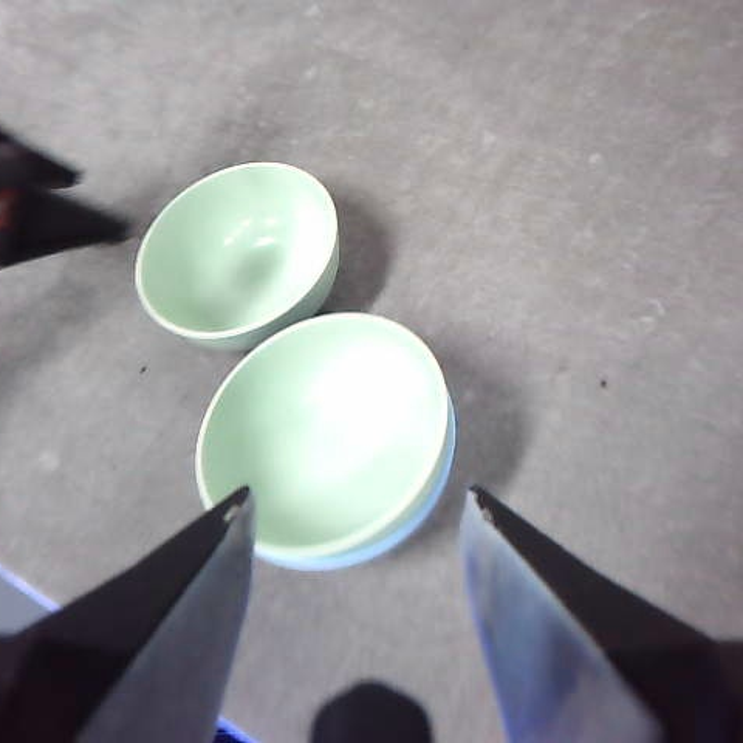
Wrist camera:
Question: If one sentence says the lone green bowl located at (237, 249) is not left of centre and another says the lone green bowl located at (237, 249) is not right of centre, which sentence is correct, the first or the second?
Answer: the second

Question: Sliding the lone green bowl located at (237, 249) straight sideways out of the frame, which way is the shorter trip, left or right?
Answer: left

